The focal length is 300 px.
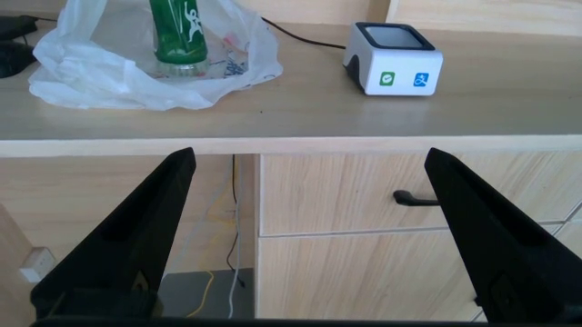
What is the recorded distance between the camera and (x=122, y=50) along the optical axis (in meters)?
0.401

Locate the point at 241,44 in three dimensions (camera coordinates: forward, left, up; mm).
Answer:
(462, 74, 193)

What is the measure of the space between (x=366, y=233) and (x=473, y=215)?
32.9 cm

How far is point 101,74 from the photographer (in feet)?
0.861

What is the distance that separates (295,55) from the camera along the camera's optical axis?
459 mm

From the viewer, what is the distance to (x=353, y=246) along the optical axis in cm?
42.5

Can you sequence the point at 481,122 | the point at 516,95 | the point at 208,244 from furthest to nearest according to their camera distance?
1. the point at 208,244
2. the point at 516,95
3. the point at 481,122

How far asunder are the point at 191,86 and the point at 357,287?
1.309ft

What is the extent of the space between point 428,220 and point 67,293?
1.411 feet

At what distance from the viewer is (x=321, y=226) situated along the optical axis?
39.3 centimetres

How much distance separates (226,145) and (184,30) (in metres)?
0.177

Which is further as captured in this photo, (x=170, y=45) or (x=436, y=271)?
(x=436, y=271)

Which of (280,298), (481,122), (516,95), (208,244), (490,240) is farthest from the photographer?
(208,244)

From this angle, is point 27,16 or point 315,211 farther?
point 27,16

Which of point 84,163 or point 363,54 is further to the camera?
point 84,163

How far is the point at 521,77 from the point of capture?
0.448 metres

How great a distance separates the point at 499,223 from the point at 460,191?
0.020m

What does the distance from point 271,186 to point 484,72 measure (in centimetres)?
37.8

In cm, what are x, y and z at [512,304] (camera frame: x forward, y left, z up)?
(7.8, -5.8, -3.5)

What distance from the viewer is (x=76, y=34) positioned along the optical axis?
12.90 inches

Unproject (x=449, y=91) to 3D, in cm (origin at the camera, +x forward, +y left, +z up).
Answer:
(39.8, -21.5, 10.5)

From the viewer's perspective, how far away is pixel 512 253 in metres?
0.078

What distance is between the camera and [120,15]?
42.7 centimetres
